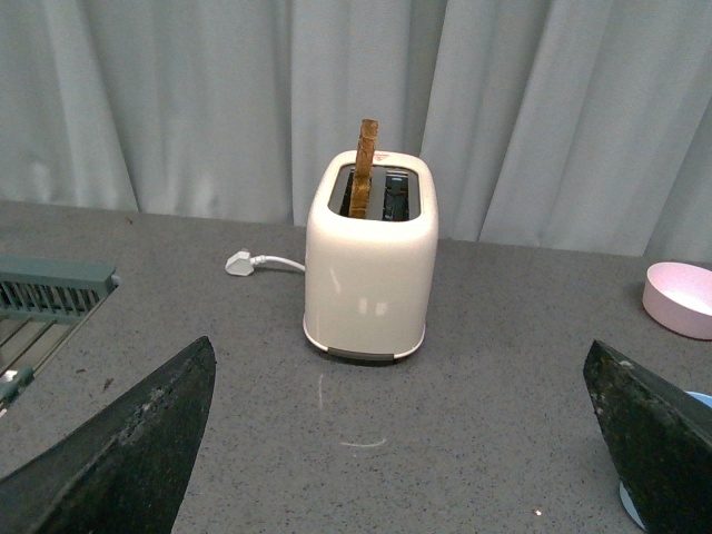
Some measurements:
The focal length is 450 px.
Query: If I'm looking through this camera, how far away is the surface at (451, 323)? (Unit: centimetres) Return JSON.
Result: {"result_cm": 54.8}
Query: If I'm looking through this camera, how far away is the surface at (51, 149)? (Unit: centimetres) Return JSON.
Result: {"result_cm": 71.9}
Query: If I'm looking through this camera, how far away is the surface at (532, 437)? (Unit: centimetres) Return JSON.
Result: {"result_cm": 41.5}
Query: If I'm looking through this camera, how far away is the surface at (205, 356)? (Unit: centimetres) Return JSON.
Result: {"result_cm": 9.3}
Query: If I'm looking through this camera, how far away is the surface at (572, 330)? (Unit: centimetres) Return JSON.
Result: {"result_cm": 55.0}
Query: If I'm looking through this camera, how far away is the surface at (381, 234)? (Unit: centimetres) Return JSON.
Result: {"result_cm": 39.7}
